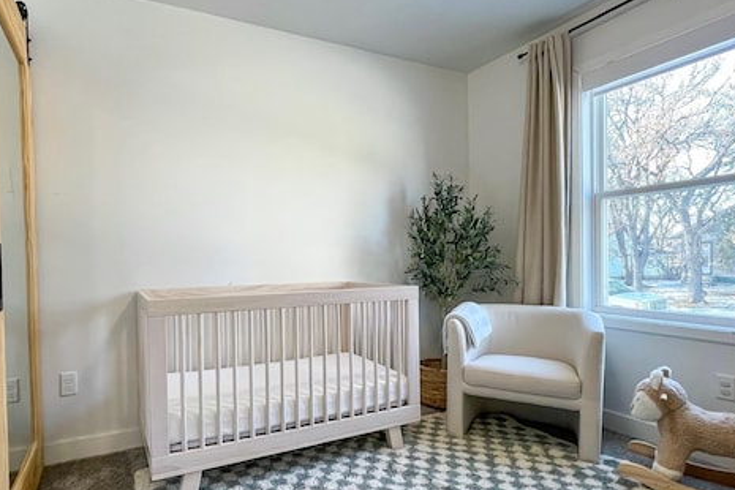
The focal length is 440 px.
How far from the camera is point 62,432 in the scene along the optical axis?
2.12 m

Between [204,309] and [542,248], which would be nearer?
[204,309]

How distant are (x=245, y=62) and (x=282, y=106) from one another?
0.32 m

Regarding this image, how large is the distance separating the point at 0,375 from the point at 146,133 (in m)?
1.44

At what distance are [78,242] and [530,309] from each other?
2.49 m

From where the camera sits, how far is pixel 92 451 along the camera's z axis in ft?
7.10

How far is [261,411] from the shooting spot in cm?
192

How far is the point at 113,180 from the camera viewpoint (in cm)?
226

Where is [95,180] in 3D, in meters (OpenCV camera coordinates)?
(-1.39, -0.33, 2.22)

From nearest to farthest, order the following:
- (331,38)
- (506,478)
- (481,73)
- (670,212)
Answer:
1. (506,478)
2. (670,212)
3. (331,38)
4. (481,73)

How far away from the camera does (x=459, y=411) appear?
2.40 meters

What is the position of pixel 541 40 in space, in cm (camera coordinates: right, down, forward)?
(109, -129, 285)

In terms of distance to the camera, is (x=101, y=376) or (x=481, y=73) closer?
(x=101, y=376)

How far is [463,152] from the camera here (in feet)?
11.6

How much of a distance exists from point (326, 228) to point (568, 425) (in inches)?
73.3

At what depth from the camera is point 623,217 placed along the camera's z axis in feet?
8.68

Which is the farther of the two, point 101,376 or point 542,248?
point 542,248

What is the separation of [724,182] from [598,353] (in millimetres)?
1045

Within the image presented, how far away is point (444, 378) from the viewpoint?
9.24ft

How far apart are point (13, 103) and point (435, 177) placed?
253 cm

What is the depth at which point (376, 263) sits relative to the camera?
3121 millimetres

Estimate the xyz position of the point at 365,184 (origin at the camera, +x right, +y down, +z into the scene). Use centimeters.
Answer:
(-2, -42, 308)

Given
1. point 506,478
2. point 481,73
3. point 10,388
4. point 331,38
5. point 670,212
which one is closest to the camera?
point 10,388
